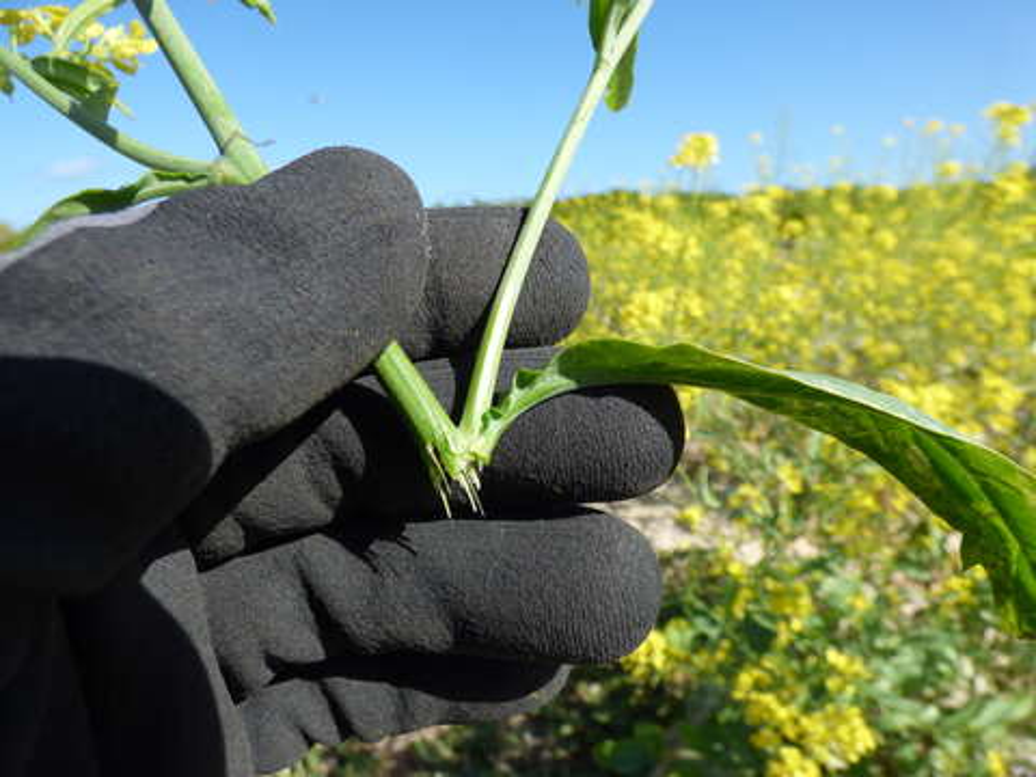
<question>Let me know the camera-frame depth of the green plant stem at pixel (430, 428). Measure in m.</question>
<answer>0.152</answer>
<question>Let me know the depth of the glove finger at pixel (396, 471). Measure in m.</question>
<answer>0.178</answer>
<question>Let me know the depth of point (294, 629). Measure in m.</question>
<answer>0.194</answer>
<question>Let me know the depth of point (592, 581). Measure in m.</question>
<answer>0.174</answer>
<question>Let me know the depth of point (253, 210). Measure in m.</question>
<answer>0.145</answer>
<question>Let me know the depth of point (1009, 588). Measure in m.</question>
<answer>0.156</answer>
